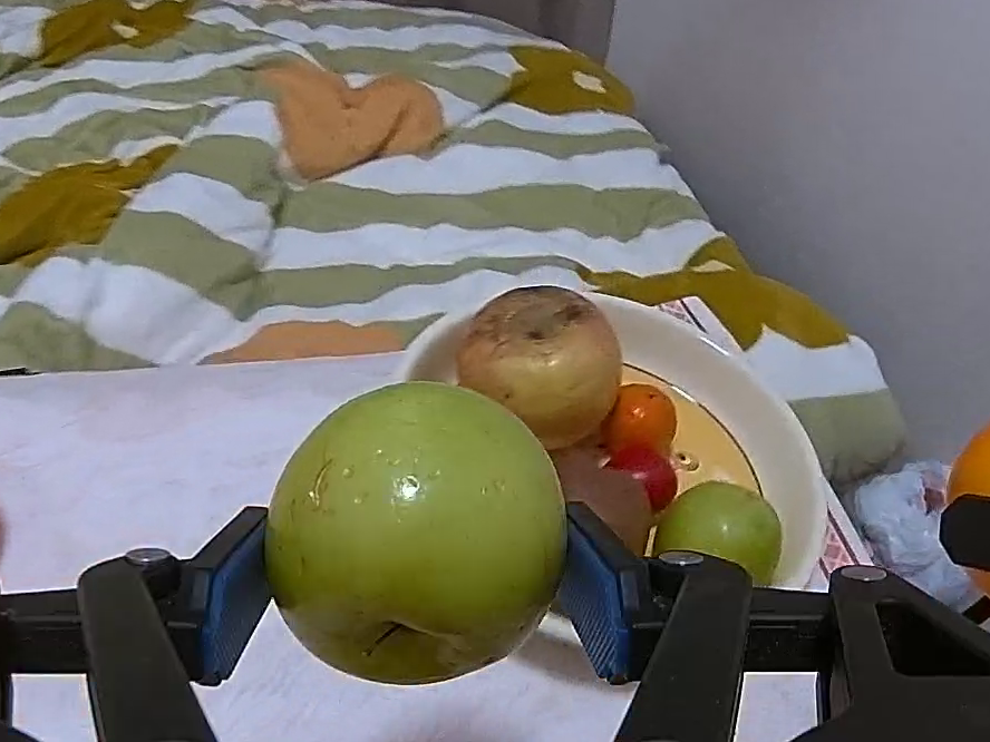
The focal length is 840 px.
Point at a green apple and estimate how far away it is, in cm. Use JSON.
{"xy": [415, 546], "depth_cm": 12.0}
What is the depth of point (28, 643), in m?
0.096
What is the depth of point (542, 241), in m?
0.824
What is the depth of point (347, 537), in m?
0.122
